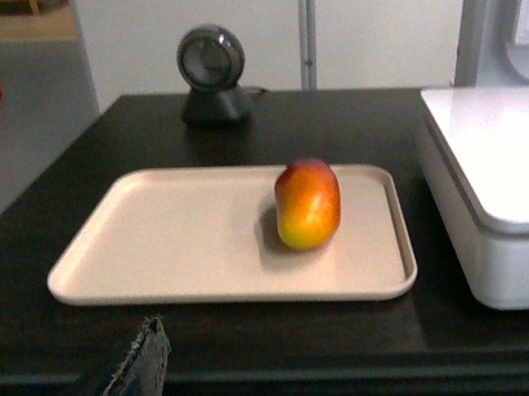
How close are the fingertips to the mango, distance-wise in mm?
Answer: 345
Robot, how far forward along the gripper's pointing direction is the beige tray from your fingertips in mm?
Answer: 305
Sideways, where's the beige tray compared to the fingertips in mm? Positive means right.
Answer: -159
